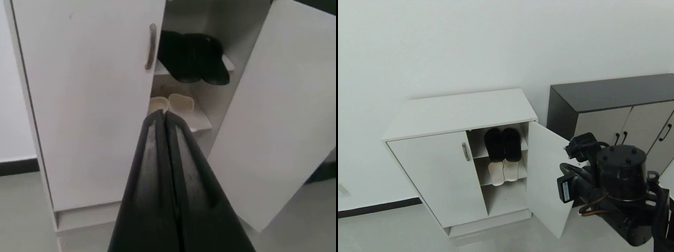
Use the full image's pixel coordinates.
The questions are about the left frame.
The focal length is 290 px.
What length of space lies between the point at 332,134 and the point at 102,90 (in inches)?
18.77

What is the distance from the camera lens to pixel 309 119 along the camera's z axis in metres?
0.640

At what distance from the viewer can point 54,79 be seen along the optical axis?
50.1 centimetres

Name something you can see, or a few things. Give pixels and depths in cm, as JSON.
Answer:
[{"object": "white cabinet", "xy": [88, 85], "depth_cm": 53.9}]

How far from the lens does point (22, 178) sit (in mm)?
1017

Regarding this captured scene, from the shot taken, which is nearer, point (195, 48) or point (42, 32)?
point (42, 32)

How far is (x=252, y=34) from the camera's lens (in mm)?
670

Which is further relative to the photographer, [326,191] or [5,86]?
[326,191]

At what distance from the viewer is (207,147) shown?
91.5 cm

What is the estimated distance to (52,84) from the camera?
0.507 meters

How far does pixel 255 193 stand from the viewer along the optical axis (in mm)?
829

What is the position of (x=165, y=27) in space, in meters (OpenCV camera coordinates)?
(-0.009, -0.280, 0.828)

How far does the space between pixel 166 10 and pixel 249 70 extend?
28.8 cm

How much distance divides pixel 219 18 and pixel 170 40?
0.536 ft

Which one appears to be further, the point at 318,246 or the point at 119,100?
the point at 318,246

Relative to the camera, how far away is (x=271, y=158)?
0.747 m

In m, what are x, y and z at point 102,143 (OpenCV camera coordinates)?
(-0.153, 0.041, 0.669)

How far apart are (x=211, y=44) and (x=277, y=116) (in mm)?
240
